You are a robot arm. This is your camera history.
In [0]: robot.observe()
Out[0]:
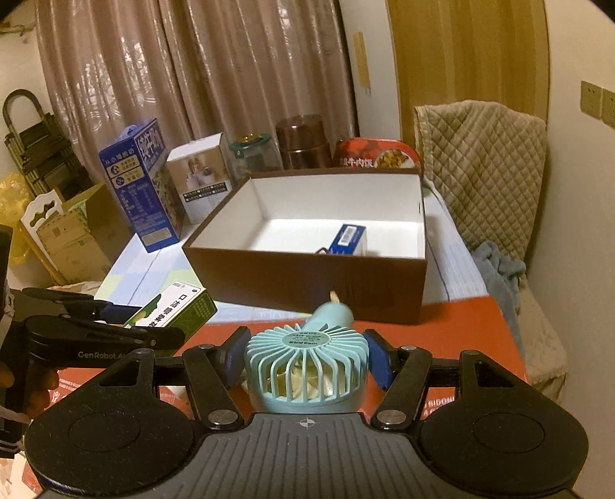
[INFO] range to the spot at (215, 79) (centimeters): 118
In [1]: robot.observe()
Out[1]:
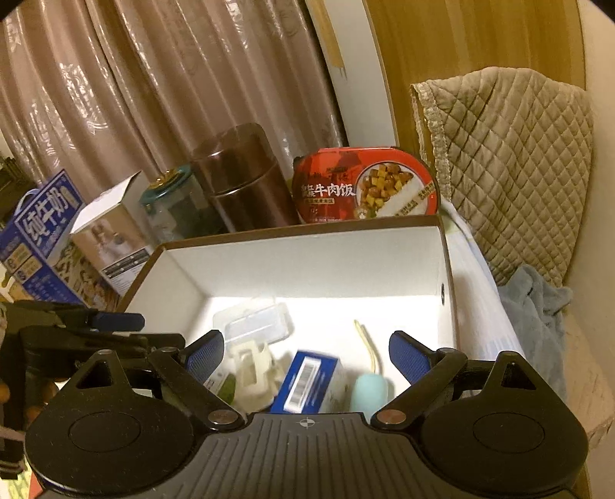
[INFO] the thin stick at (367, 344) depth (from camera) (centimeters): 29
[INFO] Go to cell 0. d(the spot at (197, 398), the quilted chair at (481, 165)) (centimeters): 78
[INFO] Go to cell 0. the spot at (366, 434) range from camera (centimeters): 5
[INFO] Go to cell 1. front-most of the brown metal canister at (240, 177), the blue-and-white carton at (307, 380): blue-and-white carton
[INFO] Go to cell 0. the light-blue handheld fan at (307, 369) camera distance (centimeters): 11
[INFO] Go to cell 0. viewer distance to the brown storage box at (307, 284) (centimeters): 37
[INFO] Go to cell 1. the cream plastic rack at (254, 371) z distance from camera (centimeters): 27
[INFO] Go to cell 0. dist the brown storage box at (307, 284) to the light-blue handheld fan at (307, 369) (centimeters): 26
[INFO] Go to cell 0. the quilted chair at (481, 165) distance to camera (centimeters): 61
